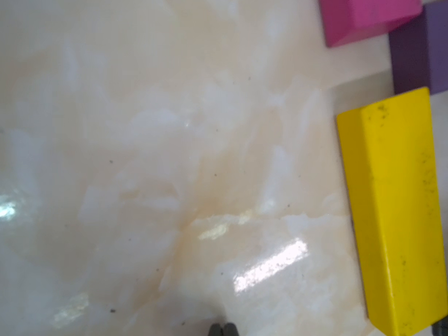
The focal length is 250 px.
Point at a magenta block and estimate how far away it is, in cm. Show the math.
Location: (363, 12)
Endpoints: (322, 16), (415, 16)
Size in the image = 415 − 322 = 93 px
Real size ≈ 3.1 cm
Distance = focal length × real size / size in the image = 250 × 3.1 / 93 = 8.3 cm
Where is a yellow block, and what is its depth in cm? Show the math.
Location: (387, 145)
Endpoints: (382, 101), (419, 330)
Size in the image = √((419 − 382)² + (330 − 101)²) = 232 px
Real size ≈ 8.8 cm
Distance = focal length × real size / size in the image = 250 × 8.8 / 232 = 9.5 cm
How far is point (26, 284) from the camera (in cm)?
7.9
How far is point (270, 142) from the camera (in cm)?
9.2
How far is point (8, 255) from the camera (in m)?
0.08
